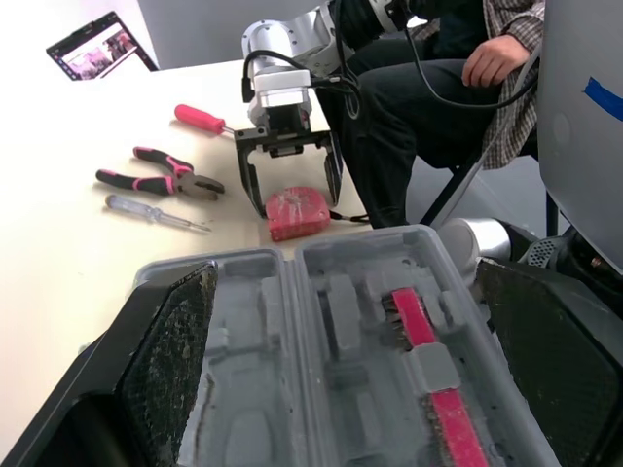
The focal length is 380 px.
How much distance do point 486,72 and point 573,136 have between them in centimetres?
66.0

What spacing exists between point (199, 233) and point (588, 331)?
32.2 cm

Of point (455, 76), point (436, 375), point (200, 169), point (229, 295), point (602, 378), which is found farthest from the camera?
point (455, 76)

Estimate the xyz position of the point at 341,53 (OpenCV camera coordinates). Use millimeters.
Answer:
(27, -181, 384)

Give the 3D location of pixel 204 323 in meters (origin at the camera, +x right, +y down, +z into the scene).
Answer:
(-0.026, 0.021, 0.091)

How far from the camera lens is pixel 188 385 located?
0.254 ft

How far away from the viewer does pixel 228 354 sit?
0.806 feet

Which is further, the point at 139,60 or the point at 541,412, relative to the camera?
the point at 139,60

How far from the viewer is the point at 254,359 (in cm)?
24.1

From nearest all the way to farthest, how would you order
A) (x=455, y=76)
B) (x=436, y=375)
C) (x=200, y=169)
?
1. (x=436, y=375)
2. (x=200, y=169)
3. (x=455, y=76)

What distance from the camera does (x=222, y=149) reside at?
17.68 inches

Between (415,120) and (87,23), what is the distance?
79.3cm

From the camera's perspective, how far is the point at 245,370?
237 mm

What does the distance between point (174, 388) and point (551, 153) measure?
0.255m

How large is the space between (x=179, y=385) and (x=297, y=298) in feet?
0.641

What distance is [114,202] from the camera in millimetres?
381

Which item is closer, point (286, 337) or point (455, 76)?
point (286, 337)

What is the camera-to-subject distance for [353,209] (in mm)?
356

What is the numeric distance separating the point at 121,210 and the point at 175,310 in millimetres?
351

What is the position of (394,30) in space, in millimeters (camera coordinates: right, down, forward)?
(78, -197, 369)

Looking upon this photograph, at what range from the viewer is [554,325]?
2.80 inches

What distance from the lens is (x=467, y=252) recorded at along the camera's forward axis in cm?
40.4

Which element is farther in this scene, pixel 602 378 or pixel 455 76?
pixel 455 76
